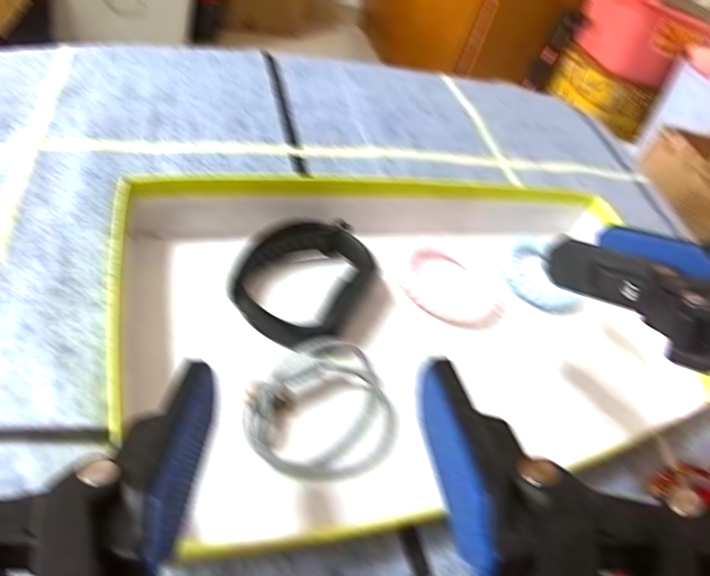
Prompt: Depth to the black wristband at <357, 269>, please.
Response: About 22.1 cm

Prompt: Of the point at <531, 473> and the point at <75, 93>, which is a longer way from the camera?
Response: The point at <75, 93>

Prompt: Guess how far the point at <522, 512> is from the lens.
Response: About 7.6 cm

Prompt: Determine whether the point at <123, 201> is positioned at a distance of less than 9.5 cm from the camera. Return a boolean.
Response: False

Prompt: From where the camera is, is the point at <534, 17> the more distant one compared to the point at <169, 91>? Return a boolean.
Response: True

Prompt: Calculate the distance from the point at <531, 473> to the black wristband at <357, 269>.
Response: About 15.0 cm

